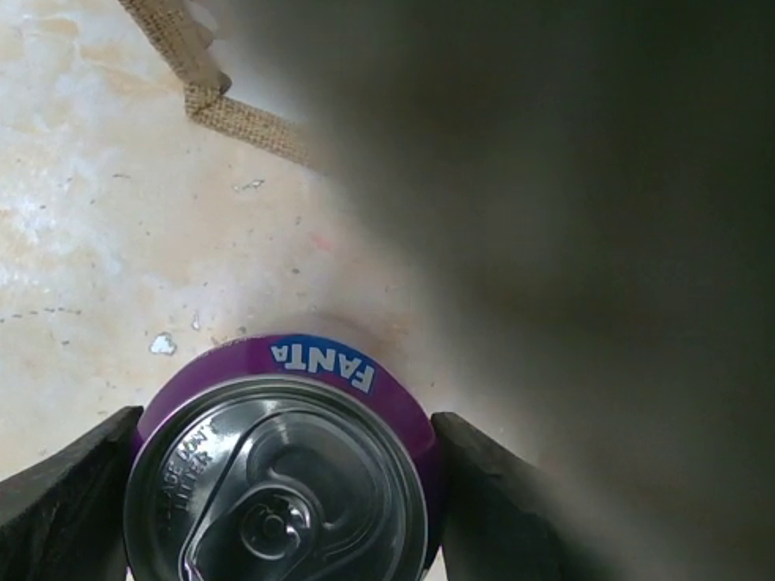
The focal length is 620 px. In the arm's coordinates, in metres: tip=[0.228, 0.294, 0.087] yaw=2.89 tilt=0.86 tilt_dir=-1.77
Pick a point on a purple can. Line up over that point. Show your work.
Purple can: at (283, 509)
Where the gripper would land: (293, 425)
Gap right in the image ≈ 0.001 m
Gap up in the image ≈ -0.008 m
Image right, in the arm's axes = (cos(yaw), sin(yaw)) = (cos(2.89), sin(2.89)) = (-0.969, 0.249)
Image up, in the arm's axes = (-sin(yaw), cos(yaw)) = (-0.249, -0.969)
Move = gap right × image right + gap up × image up = 0.001 × (-0.969, 0.249) + (-0.008) × (-0.249, -0.969) = (0.001, 0.008) m
Target = tip + move = (0.228, 0.294) + (0.001, 0.008) = (0.229, 0.302) m
Length of the move = √(0.001² + 0.008²) = 0.008 m
Lined up already (within 0.02 m)? 0.008 < 0.02, so yes
